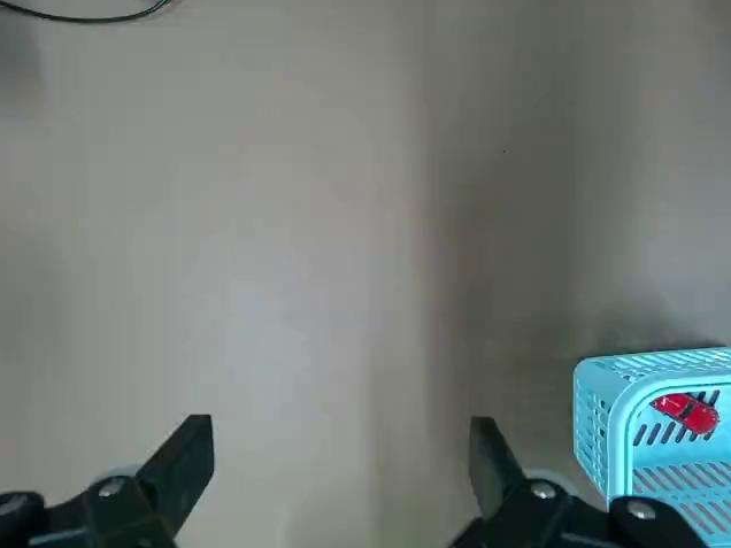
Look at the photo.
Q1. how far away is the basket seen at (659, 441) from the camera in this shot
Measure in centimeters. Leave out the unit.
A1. 67.1

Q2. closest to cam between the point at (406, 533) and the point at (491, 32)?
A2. point at (491, 32)

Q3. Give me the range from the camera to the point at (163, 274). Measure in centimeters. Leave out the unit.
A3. 63.0

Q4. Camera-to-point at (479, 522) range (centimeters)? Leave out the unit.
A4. 8.5

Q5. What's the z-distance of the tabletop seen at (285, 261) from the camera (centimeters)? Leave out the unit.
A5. 62.9

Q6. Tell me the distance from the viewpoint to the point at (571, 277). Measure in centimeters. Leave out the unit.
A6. 63.8

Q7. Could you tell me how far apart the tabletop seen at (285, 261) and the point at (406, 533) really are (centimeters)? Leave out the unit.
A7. 46.5

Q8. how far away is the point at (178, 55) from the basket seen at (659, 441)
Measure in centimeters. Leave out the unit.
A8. 89.0

